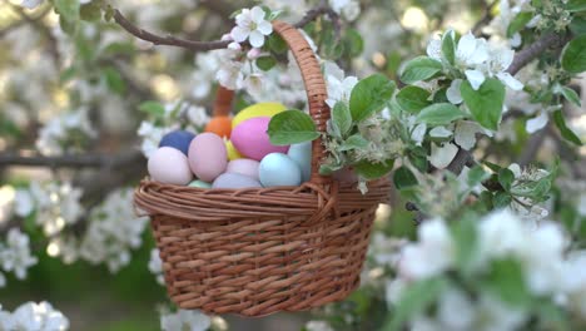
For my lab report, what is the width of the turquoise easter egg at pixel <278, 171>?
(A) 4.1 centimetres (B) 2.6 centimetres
(A)
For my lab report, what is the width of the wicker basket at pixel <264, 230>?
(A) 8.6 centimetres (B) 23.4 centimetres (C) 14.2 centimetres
(B)
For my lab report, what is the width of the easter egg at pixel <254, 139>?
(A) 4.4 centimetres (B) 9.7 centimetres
(A)
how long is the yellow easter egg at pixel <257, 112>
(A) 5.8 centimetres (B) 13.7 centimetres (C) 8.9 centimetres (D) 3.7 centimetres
(A)
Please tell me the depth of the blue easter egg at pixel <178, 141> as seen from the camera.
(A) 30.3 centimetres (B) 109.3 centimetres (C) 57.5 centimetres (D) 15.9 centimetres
(B)
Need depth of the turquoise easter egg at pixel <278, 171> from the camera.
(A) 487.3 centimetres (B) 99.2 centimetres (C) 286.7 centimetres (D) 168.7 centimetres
(B)
